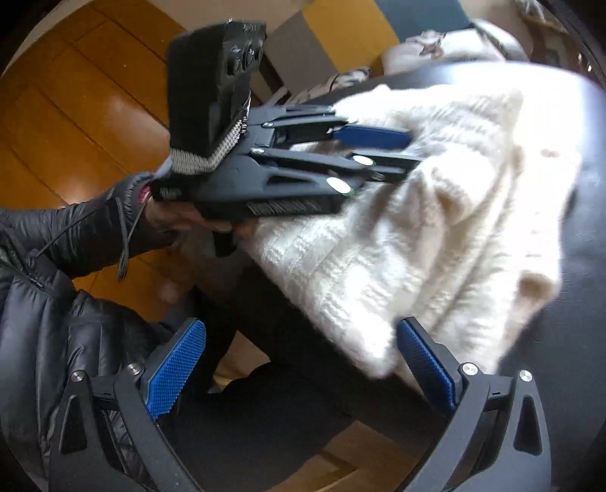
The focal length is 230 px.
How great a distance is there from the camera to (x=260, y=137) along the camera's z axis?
15.0cm
